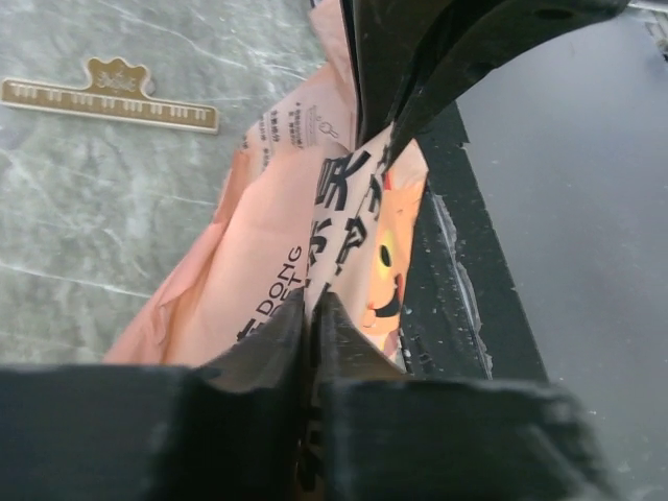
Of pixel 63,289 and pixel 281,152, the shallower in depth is pixel 281,152.
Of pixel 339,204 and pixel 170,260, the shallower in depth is pixel 339,204.
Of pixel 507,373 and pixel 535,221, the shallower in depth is pixel 507,373.
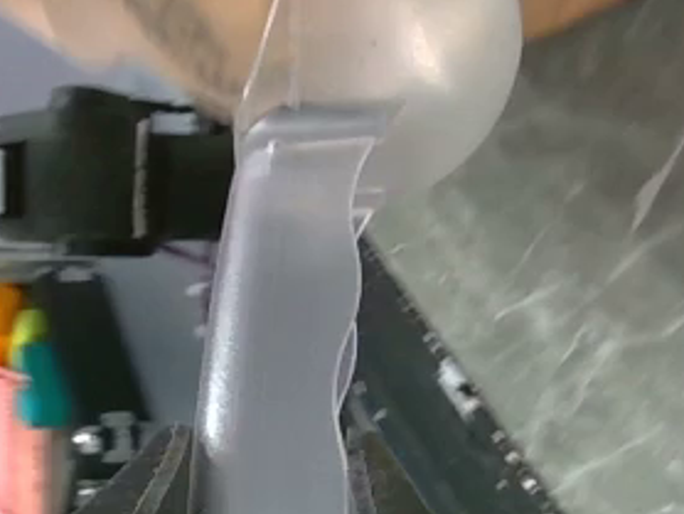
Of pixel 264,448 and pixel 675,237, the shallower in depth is pixel 264,448.
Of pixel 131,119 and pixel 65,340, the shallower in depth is pixel 131,119.
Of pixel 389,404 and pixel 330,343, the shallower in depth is pixel 330,343.
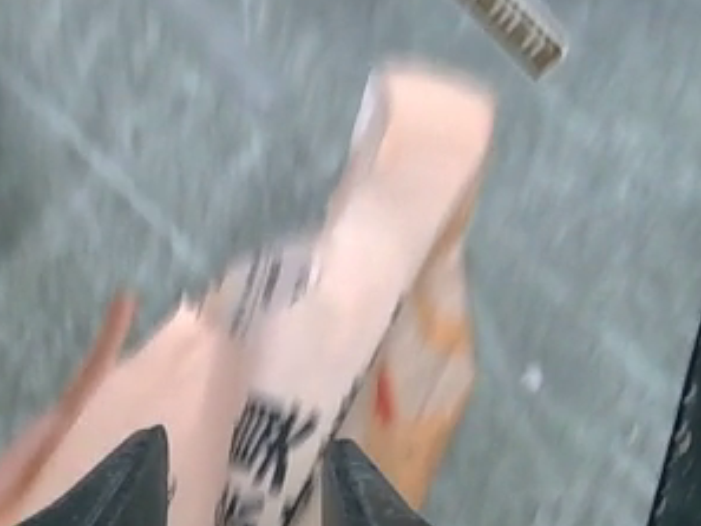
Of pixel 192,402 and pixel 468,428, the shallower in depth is pixel 192,402.
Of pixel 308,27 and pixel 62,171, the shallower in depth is pixel 62,171.
